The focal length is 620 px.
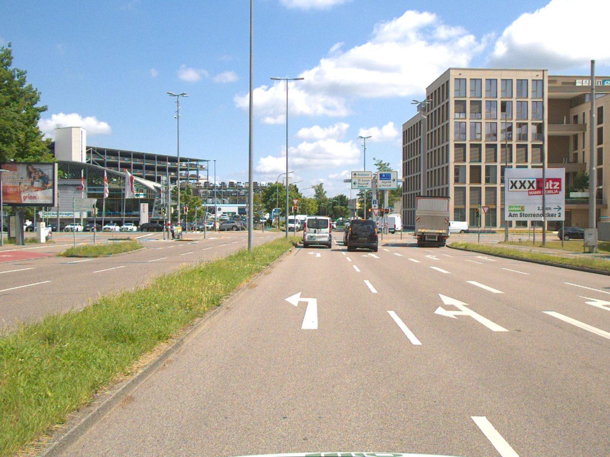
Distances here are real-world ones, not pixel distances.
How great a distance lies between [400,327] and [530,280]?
9.38 meters

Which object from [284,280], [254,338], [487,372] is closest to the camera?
[487,372]

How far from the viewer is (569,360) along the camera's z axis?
703 centimetres

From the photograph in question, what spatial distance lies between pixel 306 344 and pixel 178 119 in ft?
192

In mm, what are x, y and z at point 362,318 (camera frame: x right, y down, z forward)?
(954, 1421, 10223)

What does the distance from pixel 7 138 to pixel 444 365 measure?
4493 centimetres

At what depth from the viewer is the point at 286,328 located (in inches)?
364

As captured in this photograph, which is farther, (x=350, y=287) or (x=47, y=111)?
(x=47, y=111)

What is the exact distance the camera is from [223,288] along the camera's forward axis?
12.0 m

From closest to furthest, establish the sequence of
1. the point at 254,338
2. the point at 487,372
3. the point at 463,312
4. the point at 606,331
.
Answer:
the point at 487,372
the point at 254,338
the point at 606,331
the point at 463,312

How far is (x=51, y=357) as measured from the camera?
5.55 m

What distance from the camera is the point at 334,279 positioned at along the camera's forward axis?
17153 millimetres

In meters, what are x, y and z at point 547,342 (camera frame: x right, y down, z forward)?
(3.27, 1.46, 8.22)

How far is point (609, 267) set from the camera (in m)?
20.9

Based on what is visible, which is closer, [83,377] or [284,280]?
[83,377]

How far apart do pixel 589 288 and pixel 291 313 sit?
28.6 ft

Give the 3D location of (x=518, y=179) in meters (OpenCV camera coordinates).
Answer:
(18.06, -3.98, 51.53)

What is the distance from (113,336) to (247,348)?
1.62 m

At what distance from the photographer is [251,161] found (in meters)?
23.8

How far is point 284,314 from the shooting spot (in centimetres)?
1047

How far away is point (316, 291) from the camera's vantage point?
558 inches

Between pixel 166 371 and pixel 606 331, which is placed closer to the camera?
pixel 166 371

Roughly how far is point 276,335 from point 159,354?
2.19 meters
